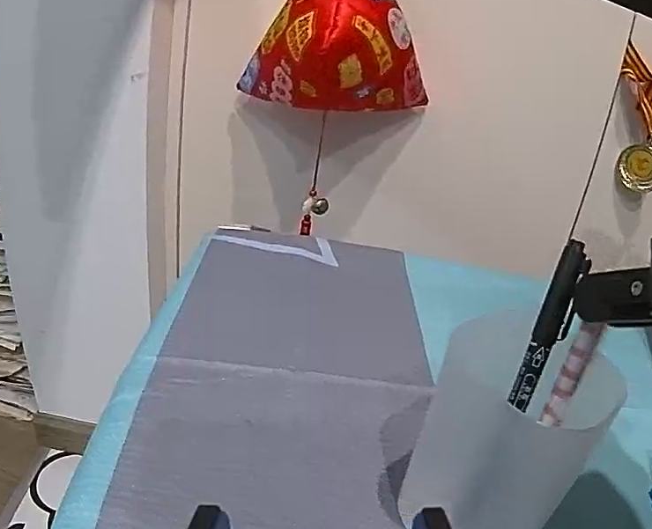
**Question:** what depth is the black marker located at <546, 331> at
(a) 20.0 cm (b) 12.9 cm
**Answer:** a

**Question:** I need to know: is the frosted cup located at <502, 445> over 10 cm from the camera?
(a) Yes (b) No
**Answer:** a

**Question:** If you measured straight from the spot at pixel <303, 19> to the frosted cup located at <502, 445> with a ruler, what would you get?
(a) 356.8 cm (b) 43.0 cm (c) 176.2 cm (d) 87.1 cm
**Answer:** b

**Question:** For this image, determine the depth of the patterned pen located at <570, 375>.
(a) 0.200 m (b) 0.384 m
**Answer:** a

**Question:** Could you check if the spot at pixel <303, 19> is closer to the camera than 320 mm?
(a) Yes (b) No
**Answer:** b

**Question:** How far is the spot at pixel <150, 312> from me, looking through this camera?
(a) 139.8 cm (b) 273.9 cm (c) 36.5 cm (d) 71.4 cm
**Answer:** d

